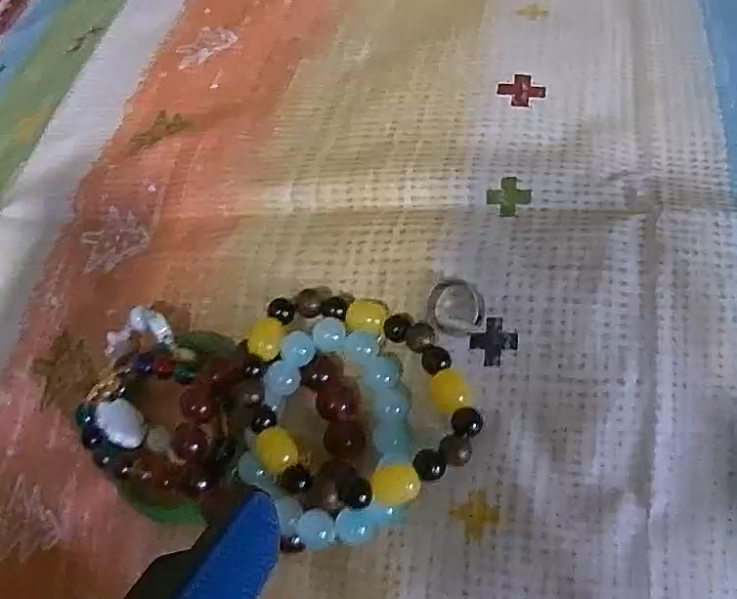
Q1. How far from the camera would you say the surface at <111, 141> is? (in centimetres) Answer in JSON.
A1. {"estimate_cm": 31.6}

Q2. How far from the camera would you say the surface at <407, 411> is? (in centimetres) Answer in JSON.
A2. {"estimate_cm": 19.3}

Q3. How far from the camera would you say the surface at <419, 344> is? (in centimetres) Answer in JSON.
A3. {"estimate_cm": 19.9}

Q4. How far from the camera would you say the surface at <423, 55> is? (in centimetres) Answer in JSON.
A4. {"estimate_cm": 27.0}

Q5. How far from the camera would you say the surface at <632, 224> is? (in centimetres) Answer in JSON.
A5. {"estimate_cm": 19.6}

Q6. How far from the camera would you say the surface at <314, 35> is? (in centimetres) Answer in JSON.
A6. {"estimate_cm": 30.5}

